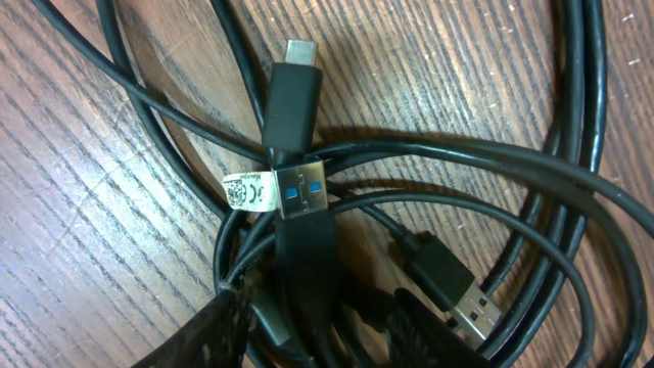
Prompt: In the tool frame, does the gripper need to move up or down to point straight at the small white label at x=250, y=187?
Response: Up

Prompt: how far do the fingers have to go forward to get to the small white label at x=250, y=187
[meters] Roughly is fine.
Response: 0.01 m

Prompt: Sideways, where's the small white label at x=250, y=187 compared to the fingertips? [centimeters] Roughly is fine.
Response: Left by 2 cm

